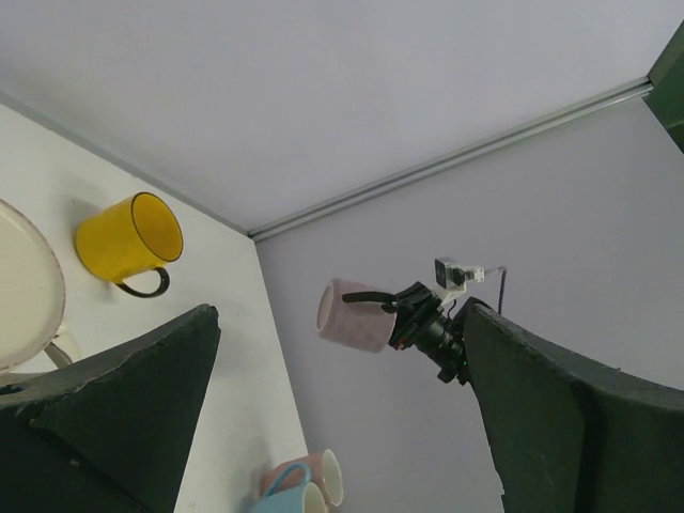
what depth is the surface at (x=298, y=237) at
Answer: 1.020 m
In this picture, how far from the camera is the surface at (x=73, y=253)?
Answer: 0.466 m
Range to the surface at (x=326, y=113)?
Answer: 0.687 m
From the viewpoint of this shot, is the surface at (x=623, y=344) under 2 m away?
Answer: yes
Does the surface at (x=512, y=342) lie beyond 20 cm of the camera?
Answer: no
